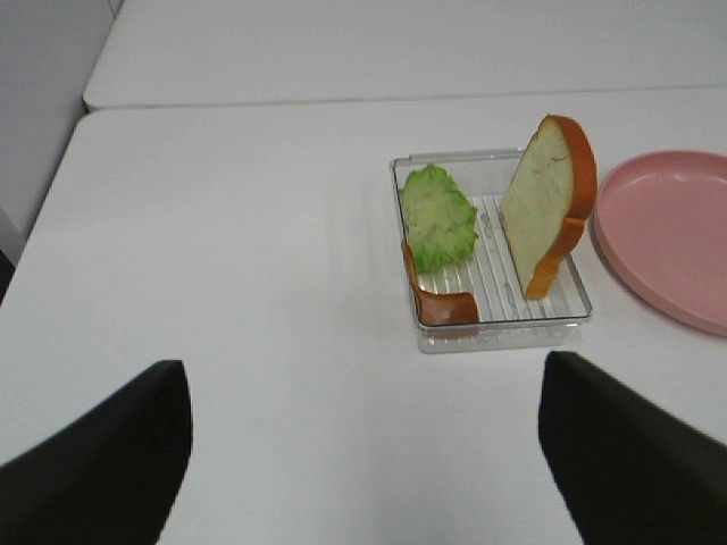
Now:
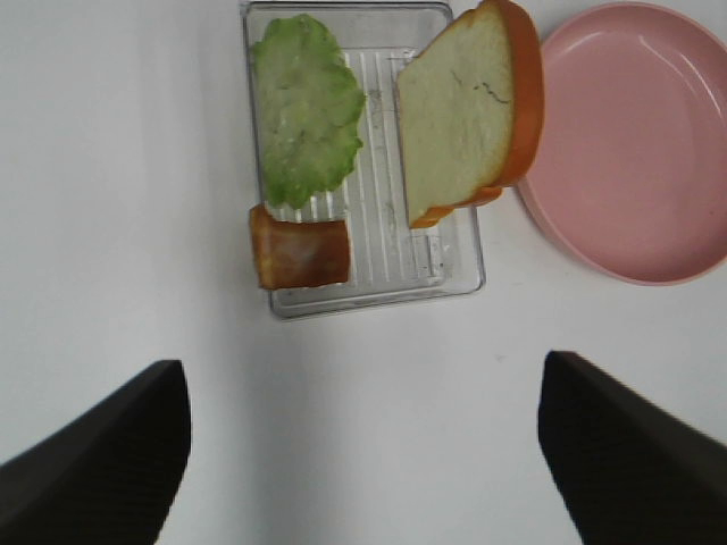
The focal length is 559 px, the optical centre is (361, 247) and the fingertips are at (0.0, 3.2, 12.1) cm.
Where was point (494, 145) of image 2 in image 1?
[566, 185]
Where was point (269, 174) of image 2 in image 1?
[412, 250]
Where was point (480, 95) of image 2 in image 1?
[551, 167]
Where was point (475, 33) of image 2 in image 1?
[541, 139]
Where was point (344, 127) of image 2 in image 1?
[464, 225]
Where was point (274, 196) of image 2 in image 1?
[417, 264]
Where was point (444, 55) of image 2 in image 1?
[526, 166]
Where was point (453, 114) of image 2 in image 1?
[538, 193]
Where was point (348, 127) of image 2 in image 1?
[466, 226]
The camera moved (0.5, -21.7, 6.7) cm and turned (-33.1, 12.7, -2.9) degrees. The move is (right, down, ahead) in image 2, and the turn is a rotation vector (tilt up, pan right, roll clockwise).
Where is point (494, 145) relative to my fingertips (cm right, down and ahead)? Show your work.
In image 1: (566, 185)
Lens distortion: small
With the camera's turn undone = (566, 185) rotated by (33.1, -12.7, 2.9) degrees = (479, -184)
Disparity in y = -184 − 145 = -329 px
Pixels from centre = -184 − 247 = -431 px
Depth = (focal length × move down − pixels from centre × move ahead) / disparity = (559 × (-21.7) − (-431) × 6.7) / (-329) = (-12130.3 − (-2887.7)) / (-329) = -9242.6 / (-329) = 28.1 cm
Right of the camera = (x − centre x) × depth / focal length = (494 − 361) × 28.1 / 559 = 6.7 cm
Down from the camera = (y − centre y) × depth / focal length = (145 − 247) × 28.1 / 559 = -5.1 cm
Offset = (right, down, depth) − fingertips = (6.7, -5.1, 28.1) − (0.0, 3.2, 12.1) = (6.7, -8.3, 16.0) cm
Between the fingers? no
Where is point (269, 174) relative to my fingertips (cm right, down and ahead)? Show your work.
In image 1: (412, 250)
Lens distortion: small
With the camera's turn undone = (412, 250) rotated by (33.1, -12.7, 2.9) degrees = (291, -116)
Disparity in y = -116 − 174 = -290 px
Pixels from centre = -116 − 247 = -363 px
Depth = (focal length × move down − pixels from centre × move ahead) / disparity = (559 × (-21.7) − (-363) × 6.7) / (-290) = (-12130.3 − (-2432.1)) / (-290) = -9698.2 / (-290) = 33.4 cm
Right of the camera = (x − centre x) × depth / focal length = (269 − 361) × 33.4 / 559 = -5.5 cm
Down from the camera = (y − centre y) × depth / focal length = (174 − 247) × 33.4 / 559 = -4.4 cm
Offset = (right, down, depth) − fingertips = (-5.5, -4.4, 33.4) − (0.0, 3.2, 12.1) = (-5.5, -7.6, 21.3) cm
Between the fingers? no
